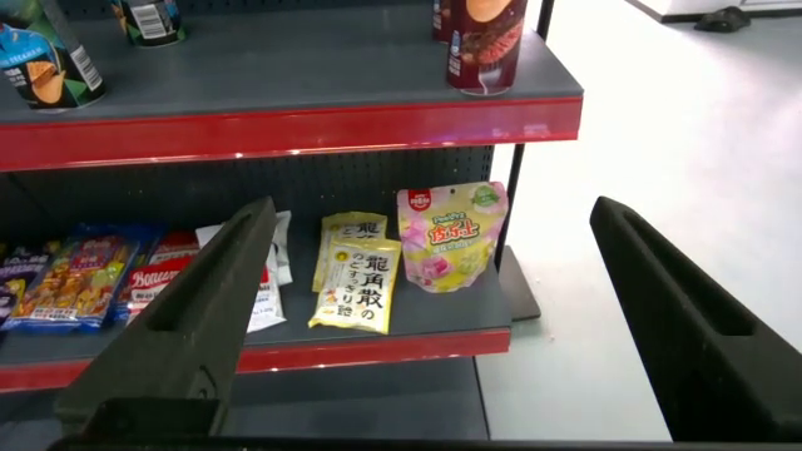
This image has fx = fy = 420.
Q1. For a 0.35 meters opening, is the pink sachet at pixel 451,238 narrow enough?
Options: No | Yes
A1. Yes

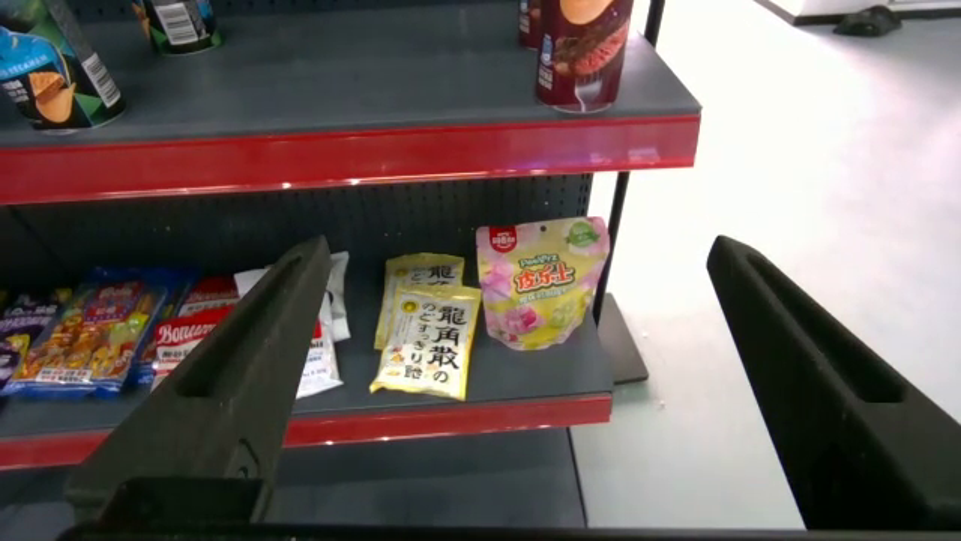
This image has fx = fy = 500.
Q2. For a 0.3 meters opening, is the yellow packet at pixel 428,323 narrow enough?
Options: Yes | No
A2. Yes

